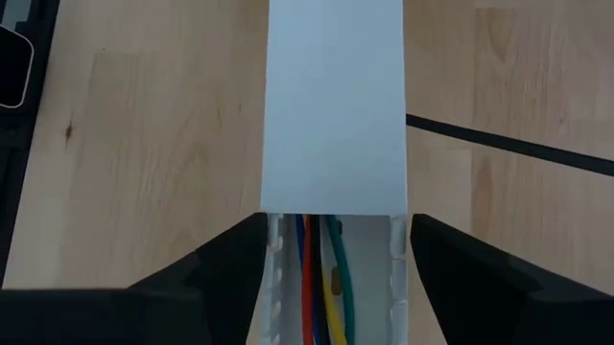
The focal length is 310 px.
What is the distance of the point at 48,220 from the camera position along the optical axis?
0.573 feet

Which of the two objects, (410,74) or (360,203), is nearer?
(360,203)

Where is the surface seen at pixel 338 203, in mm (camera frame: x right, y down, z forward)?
(10, 10, 105)

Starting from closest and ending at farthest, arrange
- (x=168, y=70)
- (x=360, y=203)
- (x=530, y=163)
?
(x=360, y=203) → (x=530, y=163) → (x=168, y=70)

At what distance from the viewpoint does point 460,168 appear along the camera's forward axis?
15.4 cm

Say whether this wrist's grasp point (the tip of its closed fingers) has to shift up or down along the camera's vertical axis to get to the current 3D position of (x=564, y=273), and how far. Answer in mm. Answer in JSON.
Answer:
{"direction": "down", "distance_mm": 27}

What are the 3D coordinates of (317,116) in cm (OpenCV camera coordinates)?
(0.3, -2.0, 10.7)

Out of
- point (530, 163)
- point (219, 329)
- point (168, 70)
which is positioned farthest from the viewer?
point (168, 70)

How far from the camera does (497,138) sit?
154mm

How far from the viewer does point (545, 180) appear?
0.149 m

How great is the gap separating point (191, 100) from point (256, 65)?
0.138 feet

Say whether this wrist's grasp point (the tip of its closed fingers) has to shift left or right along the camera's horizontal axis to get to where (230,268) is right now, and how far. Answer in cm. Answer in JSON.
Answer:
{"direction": "left", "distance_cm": 2.9}

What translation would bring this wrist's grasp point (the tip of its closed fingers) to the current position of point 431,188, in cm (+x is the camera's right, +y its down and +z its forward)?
(5.1, -1.1, 4.5)

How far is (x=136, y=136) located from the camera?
0.579 feet

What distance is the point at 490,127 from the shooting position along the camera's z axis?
0.156 meters

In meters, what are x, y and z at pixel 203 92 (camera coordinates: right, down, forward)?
(-0.059, -0.046, 0.176)

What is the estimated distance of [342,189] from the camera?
4.15 inches

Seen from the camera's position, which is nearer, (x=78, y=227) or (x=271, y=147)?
(x=271, y=147)

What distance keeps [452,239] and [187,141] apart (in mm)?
144

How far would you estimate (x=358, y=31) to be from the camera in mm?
107

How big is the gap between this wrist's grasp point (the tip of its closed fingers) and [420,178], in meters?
0.068

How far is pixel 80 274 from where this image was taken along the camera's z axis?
167 mm

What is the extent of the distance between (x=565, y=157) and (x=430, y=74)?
7.6 centimetres

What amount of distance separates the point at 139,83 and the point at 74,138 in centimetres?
5.0

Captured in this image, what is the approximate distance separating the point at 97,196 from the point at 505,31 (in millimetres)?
241

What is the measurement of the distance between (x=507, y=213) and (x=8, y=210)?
10.65 inches

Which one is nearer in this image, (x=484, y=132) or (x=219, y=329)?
(x=219, y=329)
